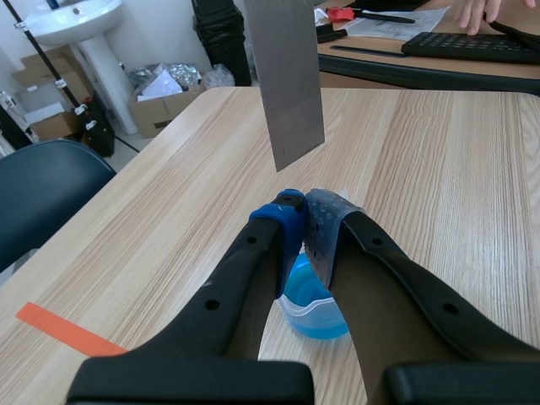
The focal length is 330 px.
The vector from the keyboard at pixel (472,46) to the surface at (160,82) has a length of 79.2 in.
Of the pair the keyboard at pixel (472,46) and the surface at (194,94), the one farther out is the surface at (194,94).
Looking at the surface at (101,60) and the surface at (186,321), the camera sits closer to the surface at (186,321).
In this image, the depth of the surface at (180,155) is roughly 21.8 in.
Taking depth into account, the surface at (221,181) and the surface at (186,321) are 16.8 in apart.
